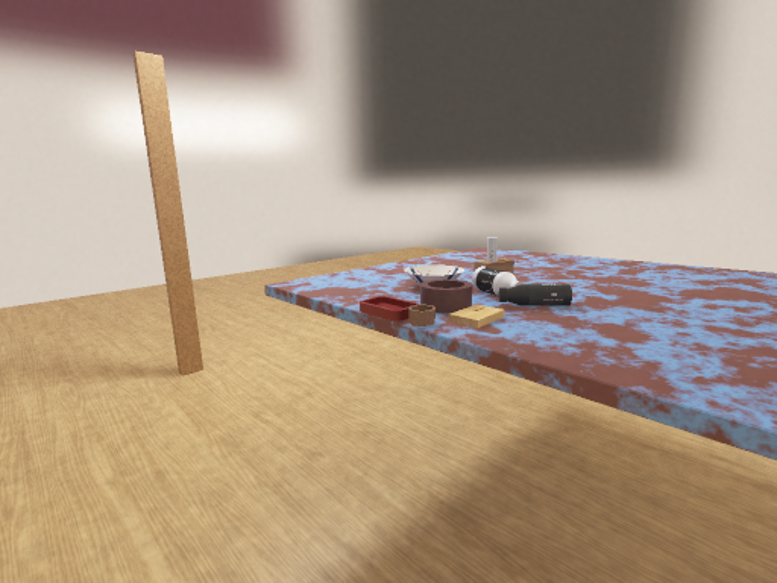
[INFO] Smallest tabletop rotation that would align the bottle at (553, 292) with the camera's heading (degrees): 83
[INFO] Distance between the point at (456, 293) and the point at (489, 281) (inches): 6.3
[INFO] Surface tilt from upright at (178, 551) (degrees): 90
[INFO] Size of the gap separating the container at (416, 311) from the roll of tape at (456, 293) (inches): 1.7
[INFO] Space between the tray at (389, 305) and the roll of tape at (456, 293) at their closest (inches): 0.8
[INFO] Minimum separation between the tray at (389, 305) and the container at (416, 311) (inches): 0.5
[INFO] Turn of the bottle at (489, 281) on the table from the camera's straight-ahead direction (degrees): 24
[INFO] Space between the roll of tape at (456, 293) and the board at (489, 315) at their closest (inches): 0.6
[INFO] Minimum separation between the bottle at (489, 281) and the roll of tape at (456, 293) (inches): 3.0
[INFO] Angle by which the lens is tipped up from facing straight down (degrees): 77
